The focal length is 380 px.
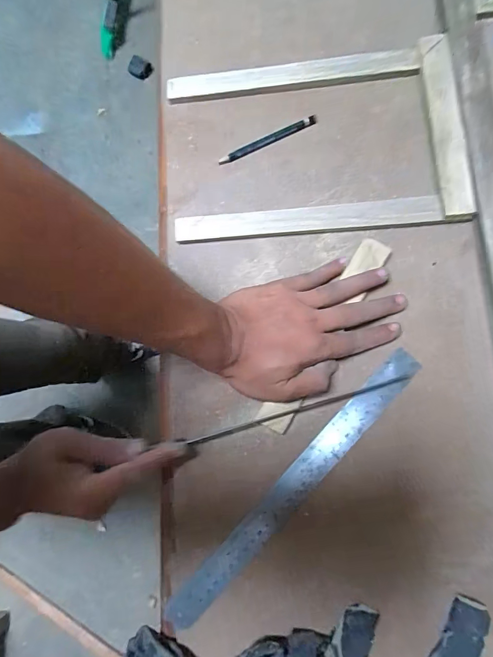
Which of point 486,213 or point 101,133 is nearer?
point 486,213

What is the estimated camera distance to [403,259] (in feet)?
1.243

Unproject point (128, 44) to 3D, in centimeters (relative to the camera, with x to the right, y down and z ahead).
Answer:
(-41.0, -98.6, 132.0)

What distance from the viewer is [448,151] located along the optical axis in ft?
1.226

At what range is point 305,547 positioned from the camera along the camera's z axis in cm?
34.7

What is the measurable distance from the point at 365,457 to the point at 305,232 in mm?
226

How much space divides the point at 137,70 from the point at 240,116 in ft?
3.880

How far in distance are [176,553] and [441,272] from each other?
366mm

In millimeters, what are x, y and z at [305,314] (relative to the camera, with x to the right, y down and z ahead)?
(53, -13, 346)

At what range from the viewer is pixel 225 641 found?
0.338 meters

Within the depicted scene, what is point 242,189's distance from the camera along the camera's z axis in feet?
1.317

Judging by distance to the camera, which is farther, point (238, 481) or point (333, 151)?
point (333, 151)

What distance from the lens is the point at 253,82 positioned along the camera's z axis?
41.7 cm

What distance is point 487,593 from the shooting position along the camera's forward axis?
12.74 inches

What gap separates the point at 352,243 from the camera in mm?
384

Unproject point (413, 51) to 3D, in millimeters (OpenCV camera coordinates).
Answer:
(178, -295, 404)

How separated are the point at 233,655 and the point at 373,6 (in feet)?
2.295

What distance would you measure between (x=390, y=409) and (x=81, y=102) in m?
1.463

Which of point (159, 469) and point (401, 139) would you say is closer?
point (159, 469)

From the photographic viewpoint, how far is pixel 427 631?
0.322m

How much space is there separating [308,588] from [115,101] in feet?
4.985

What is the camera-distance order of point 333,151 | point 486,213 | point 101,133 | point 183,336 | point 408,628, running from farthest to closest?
point 101,133 → point 333,151 → point 486,213 → point 408,628 → point 183,336

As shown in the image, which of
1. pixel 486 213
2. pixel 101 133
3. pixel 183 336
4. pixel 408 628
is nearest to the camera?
pixel 183 336
